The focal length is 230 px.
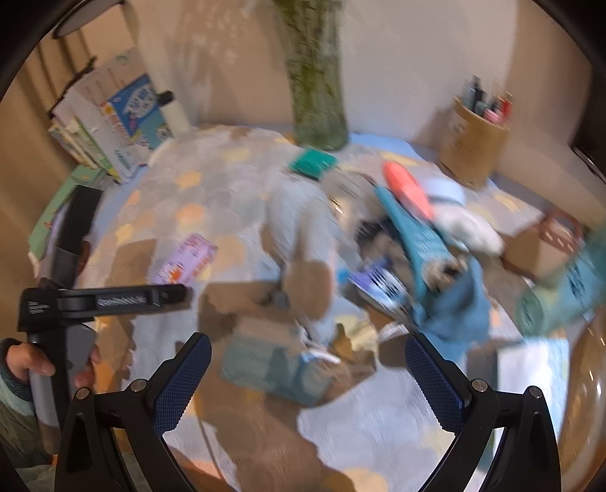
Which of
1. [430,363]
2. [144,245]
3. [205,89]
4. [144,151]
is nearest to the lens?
[430,363]

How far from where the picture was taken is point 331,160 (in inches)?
11.13

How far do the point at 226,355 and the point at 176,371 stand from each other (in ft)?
0.404

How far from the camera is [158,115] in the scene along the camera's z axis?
1.239ft

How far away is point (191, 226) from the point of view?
29.0 centimetres

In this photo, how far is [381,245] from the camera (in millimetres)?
213

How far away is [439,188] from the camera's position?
0.195 metres

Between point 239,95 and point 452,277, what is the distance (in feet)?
1.562

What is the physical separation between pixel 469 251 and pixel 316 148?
26.1 centimetres

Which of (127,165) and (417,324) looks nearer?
(417,324)

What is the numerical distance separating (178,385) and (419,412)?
18.9 cm

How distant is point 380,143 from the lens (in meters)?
0.335

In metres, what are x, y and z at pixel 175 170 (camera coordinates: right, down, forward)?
(-0.240, -0.180, 0.361)

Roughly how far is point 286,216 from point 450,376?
5.25 inches

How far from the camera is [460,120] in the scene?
20.6 cm

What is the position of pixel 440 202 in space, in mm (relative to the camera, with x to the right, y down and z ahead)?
(131, -62, 192)

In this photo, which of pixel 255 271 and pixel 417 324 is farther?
pixel 255 271

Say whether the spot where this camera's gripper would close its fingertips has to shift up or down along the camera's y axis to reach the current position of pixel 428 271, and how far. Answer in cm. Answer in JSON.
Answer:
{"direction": "up", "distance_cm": 3.3}

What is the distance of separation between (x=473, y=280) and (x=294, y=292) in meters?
0.118

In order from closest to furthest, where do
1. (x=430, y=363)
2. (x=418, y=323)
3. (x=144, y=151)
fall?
(x=430, y=363)
(x=418, y=323)
(x=144, y=151)

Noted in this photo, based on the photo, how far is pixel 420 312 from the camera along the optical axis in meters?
0.139

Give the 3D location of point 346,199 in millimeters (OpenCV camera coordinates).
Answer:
(38, -61, 203)

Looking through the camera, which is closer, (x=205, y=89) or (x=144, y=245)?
(x=144, y=245)

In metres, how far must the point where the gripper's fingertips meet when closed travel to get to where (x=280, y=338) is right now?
0.066

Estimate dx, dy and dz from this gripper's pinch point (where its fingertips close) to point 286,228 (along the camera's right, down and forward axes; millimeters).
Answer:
(-13, -63, 27)

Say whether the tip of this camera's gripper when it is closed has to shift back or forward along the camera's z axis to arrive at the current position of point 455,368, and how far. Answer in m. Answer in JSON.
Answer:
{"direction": "back", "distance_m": 0.060}

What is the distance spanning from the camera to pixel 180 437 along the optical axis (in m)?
0.160
